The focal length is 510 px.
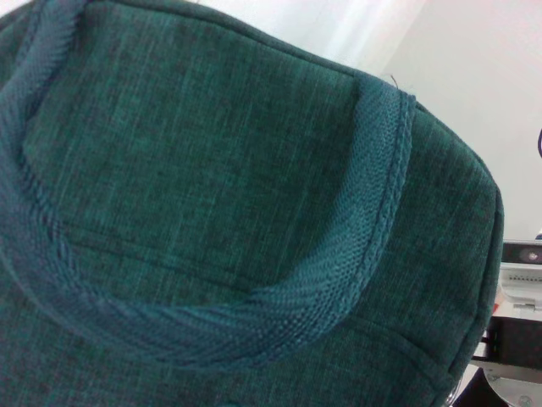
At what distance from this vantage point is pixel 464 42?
1.387 metres

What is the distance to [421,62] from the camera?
1396 millimetres

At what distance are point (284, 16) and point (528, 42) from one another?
89.6 cm

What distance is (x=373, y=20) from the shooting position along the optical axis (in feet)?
3.678

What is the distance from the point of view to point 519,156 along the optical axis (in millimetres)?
1358

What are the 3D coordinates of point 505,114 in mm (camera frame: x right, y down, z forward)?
(628, -241, 1367)

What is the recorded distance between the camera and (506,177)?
4.455 ft

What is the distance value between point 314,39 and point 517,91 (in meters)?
0.727

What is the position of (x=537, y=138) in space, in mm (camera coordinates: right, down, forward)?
(706, -174, 1355)

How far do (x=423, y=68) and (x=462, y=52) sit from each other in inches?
4.26

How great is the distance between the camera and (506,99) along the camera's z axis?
1368mm

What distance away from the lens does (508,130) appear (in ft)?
4.473

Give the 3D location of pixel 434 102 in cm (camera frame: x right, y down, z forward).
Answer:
(44.9, -27.6, 138.7)

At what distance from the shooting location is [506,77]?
1371 mm

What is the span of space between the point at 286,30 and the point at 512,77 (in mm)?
831

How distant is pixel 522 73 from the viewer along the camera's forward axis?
1.367m
